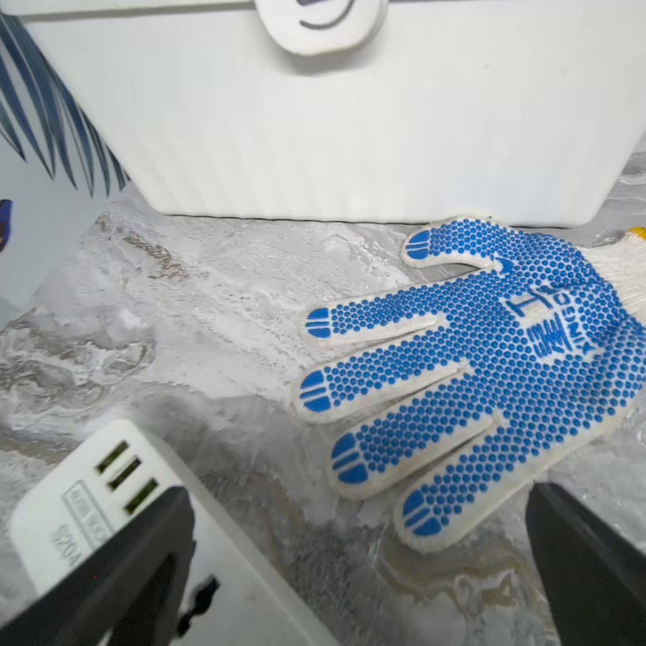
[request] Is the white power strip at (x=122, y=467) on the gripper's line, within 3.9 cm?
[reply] no
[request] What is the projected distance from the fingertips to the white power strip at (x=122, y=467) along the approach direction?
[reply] About 3.4 cm, forward only.
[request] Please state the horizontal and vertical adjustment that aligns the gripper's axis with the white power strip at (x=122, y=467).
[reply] It's 9.2 cm left and 2.5 cm down.
